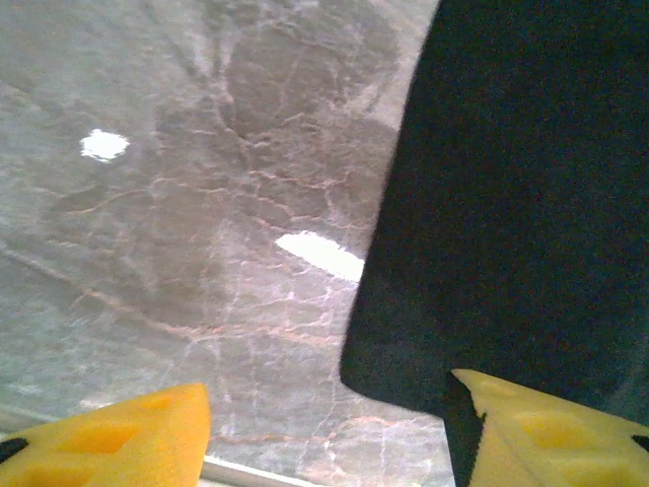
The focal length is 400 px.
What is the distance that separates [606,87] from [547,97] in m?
0.014

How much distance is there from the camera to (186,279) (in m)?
0.103

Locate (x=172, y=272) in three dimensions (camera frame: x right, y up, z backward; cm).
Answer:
(-3.7, -0.7, -10.2)

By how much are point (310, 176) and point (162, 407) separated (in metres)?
0.057

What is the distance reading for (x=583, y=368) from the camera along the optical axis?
13.7 cm

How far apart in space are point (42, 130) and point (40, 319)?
0.051 metres

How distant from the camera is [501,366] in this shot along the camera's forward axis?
13.2 cm

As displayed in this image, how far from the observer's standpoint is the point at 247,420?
0.433 ft

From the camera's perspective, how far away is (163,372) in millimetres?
118

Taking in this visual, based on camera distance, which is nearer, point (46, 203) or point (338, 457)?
point (46, 203)

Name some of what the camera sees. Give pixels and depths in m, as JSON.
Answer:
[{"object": "grey marbled table", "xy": [183, 203], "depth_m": 0.093}]

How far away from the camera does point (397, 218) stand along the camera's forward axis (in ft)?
0.331

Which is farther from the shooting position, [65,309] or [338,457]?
[338,457]

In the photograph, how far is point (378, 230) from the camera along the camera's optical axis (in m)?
0.102

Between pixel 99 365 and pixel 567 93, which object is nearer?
pixel 567 93

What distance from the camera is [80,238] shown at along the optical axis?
0.094 meters

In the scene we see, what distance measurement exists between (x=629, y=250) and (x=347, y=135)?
0.296 feet

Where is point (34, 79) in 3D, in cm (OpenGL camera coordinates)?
(-5.6, 3.2, -7.7)
